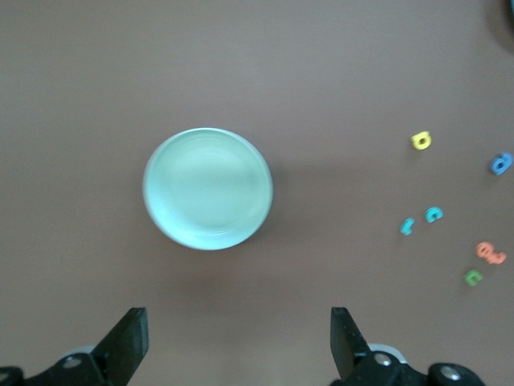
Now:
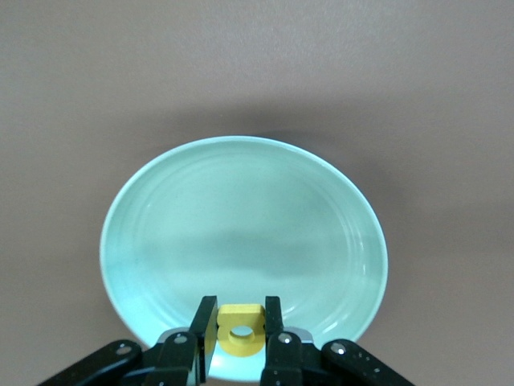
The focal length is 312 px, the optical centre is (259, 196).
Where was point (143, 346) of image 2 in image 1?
[157, 234]
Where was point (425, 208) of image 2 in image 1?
[291, 166]
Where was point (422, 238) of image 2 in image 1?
[291, 180]
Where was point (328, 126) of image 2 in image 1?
[249, 127]
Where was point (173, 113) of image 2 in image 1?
[185, 118]
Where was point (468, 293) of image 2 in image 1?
[315, 210]
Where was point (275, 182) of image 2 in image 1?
[226, 150]
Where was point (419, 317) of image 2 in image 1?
[294, 222]
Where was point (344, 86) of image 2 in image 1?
[255, 112]
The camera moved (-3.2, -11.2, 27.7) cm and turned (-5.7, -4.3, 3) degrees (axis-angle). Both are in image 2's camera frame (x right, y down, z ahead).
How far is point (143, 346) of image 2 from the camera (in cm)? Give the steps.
In image 1: (157, 234)
Lens distortion: small
With the camera's turn undone = (157, 234) rotated by (5.7, 4.3, -3) degrees = (184, 207)
Parallax in y = 207 - 346 = -139 px
Pixels from centre = 207 - 196 = 11 px
Depth = (focal length * move down - pixels from centre * move ahead) / parallax = (312 * (-11.2) - 11 * 27.7) / (-139) = (-3494.4 - 304.7) / (-139) = -3799.1 / (-139) = 27.3 cm
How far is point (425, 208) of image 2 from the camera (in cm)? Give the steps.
In image 1: (291, 166)
Lens distortion: small
With the camera's turn undone = (291, 166) rotated by (5.7, 4.3, -3) degrees = (313, 131)
Parallax in x = 313 - 425 = -112 px
Pixels from centre = 313 - 259 = 54 px
Depth = (focal length * move right - pixels from centre * move ahead) / parallax = (312 * (-3.2) - 54 * 27.7) / (-112) = (-998.4 - 1495.8) / (-112) = -2494.2 / (-112) = 22.3 cm
